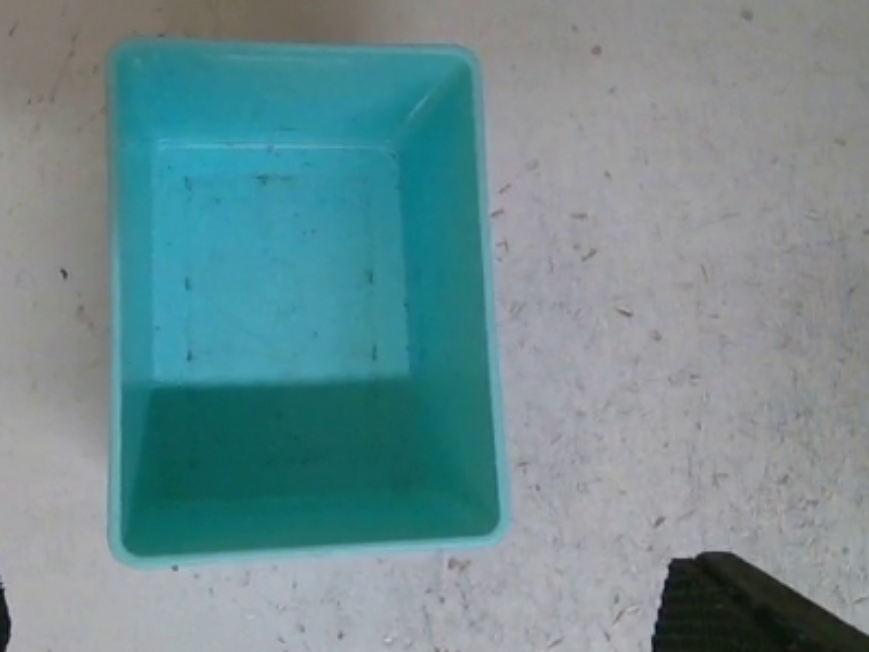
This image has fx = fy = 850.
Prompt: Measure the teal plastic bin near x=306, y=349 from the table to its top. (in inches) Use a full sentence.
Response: The teal plastic bin near x=306, y=349 stands 2.7 inches high.

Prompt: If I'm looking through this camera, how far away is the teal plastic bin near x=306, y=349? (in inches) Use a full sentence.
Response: The range from the camera to the teal plastic bin near x=306, y=349 is 11.8 inches.

